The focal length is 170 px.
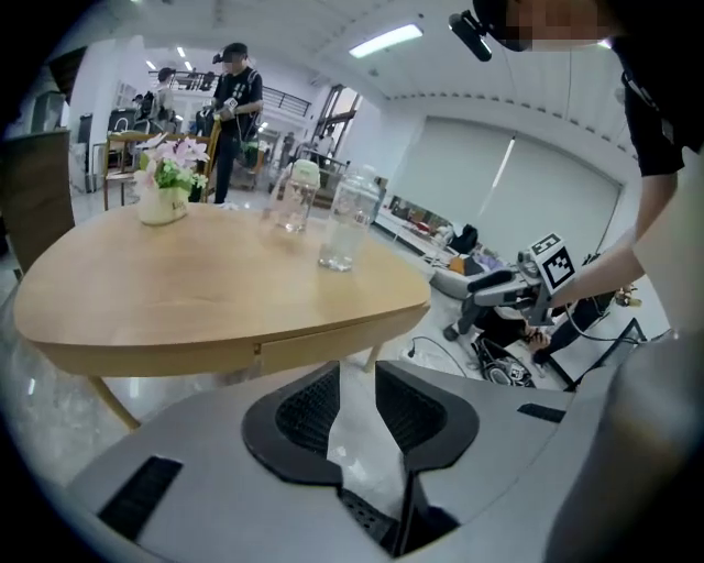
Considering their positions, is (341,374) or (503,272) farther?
(341,374)

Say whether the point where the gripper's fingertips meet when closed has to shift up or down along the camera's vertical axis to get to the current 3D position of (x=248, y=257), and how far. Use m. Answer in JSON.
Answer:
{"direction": "up", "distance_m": 0.092}

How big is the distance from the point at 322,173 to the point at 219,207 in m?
4.151

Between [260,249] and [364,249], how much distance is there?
0.303 metres

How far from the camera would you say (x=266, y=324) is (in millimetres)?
174

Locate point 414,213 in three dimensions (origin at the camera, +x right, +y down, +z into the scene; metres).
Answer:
(1.097, -1.253, 2.944)

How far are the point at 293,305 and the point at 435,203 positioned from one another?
3.147 m

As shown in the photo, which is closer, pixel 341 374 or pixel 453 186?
pixel 341 374

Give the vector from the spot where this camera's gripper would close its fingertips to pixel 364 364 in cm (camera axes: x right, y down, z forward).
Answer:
(2.9, 32.1, 57.4)

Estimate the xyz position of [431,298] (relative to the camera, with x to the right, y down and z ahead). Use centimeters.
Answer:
(72.3, 18.1, 151.0)

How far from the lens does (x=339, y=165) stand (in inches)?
150.40

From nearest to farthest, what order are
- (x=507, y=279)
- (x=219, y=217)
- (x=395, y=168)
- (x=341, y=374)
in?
(x=507, y=279) → (x=219, y=217) → (x=341, y=374) → (x=395, y=168)

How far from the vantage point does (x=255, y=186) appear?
101.12 inches

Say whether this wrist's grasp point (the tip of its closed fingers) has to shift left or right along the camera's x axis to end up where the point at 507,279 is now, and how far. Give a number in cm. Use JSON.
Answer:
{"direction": "right", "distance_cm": 29.0}

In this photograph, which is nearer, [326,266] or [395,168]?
[326,266]

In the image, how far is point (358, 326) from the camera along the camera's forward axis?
10.08 inches

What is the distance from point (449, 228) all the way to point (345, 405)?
2.617m

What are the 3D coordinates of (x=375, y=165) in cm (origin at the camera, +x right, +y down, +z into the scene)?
(42.1, -249.8, 320.0)

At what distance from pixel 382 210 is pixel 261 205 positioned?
2283mm

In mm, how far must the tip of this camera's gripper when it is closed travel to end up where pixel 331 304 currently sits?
145

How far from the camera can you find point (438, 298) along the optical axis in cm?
156.7

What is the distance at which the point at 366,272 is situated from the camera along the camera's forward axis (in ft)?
1.250

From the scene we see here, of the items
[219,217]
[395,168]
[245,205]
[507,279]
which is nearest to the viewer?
[507,279]

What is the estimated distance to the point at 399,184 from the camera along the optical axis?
3032mm

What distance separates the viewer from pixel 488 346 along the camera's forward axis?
989 mm

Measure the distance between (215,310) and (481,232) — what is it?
3.012 m

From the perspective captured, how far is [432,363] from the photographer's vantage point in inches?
30.38
